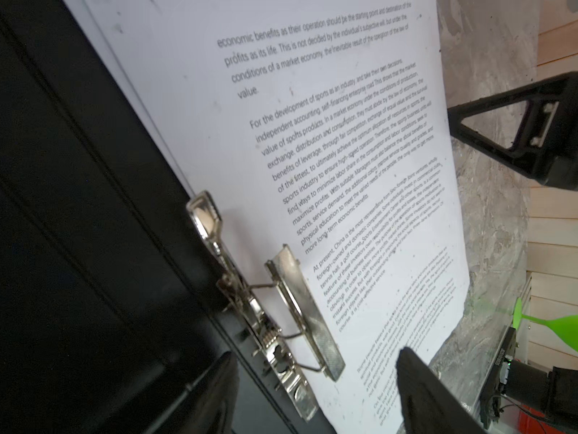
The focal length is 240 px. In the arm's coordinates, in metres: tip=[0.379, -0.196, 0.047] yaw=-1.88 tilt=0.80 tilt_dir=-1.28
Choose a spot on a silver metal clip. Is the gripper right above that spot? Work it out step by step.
Silver metal clip: pixel (262, 336)
Where the gripper would land: (277, 337)
Offset right in the picture ≈ -0.008 m
Offset up in the picture ≈ 0.002 m
Picture right, in the arm's axes = (cos(yaw), sin(yaw)) = (cos(-1.88), sin(-1.88)) = (-0.304, -0.953)
Picture up, in the arm's axes = (-sin(yaw), cos(yaw)) = (0.953, -0.304)
Move = offset right × picture right + offset up × picture up = -0.008 × (-0.304, -0.953) + 0.002 × (0.953, -0.304) = (0.004, 0.007) m
New position = tip + move = (0.379, -0.196) + (0.004, 0.007) = (0.383, -0.189) m
Length of the move = √(0.004² + 0.007²) = 0.008 m
Lined up (within 0.02 m)? 0.008 < 0.02, so yes
